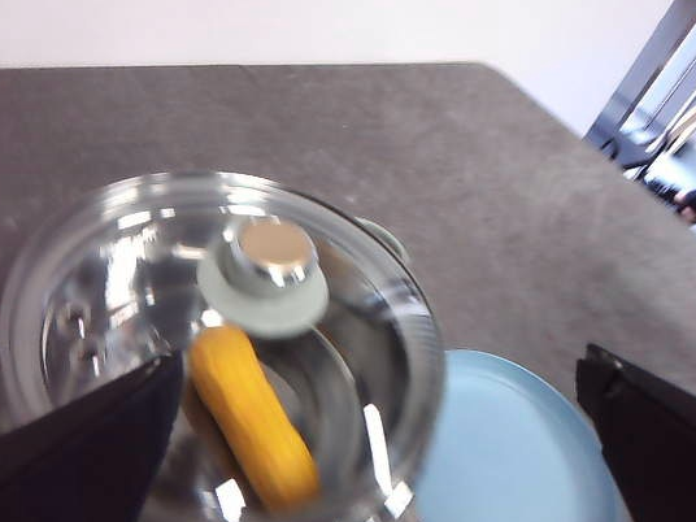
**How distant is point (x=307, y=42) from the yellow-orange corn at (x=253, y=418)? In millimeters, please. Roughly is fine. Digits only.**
690

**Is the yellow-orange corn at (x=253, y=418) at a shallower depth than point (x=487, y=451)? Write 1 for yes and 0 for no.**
1

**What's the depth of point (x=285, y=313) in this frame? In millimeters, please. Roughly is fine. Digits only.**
321

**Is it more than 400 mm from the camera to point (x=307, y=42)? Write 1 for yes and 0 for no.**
1

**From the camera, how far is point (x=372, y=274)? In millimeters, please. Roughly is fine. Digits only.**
419

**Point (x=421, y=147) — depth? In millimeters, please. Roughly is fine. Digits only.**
829

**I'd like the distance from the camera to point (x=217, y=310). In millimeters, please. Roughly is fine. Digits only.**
314

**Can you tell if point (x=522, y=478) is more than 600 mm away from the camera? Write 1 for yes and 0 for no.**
0

